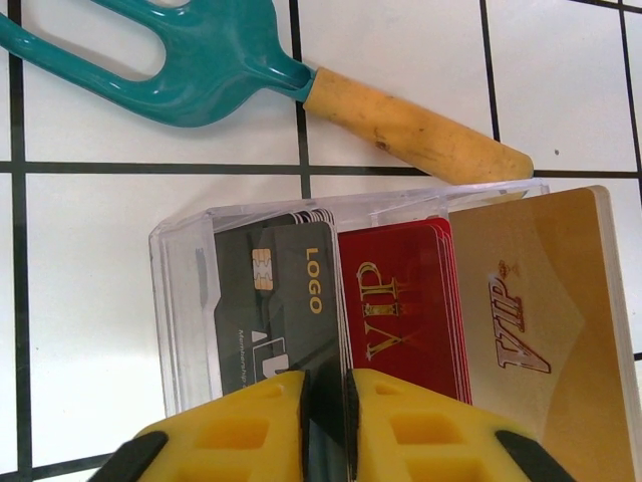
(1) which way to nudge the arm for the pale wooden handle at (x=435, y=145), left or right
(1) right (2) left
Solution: (1)
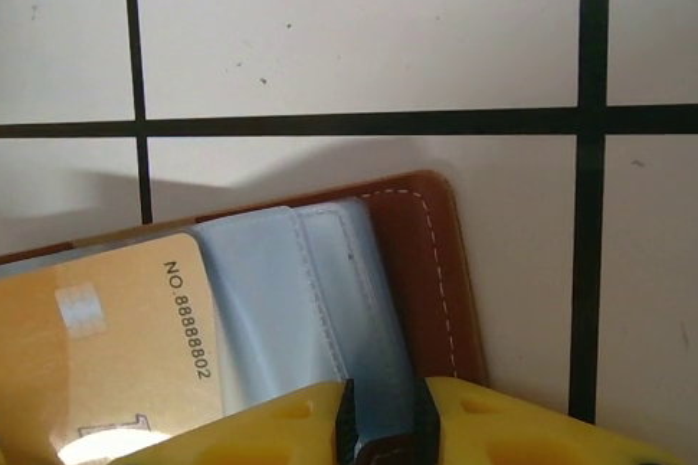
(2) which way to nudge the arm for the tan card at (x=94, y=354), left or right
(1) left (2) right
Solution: (1)
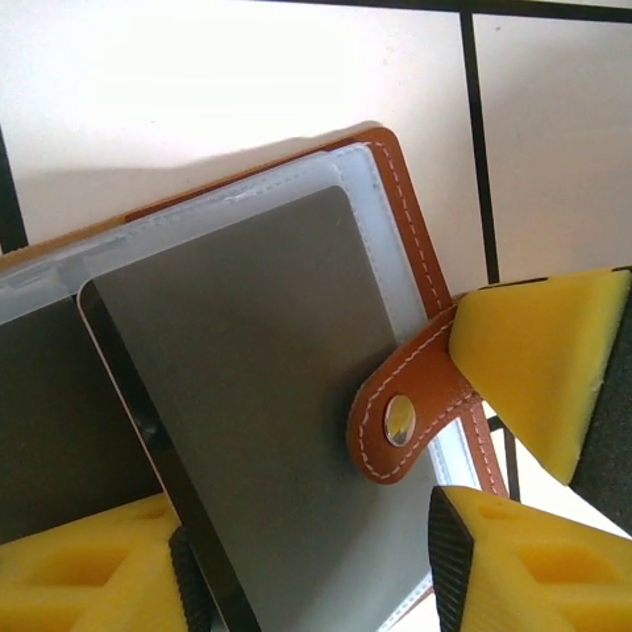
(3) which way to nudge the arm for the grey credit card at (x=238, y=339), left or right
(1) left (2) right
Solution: (1)
